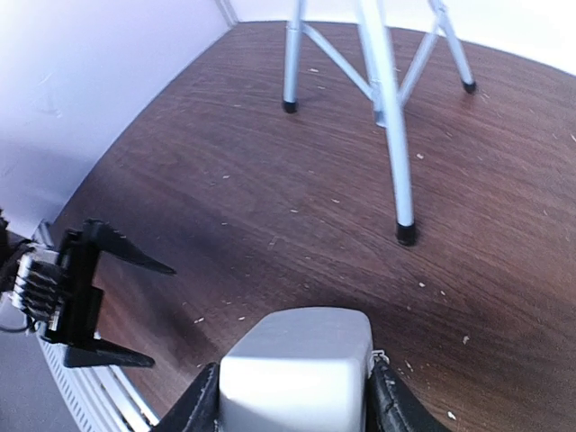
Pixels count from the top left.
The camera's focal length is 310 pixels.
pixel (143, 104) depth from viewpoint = 64 cm
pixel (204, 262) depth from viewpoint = 35 cm
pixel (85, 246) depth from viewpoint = 21 cm
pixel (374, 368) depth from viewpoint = 8 cm
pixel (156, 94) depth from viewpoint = 64 cm
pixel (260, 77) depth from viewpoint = 51 cm
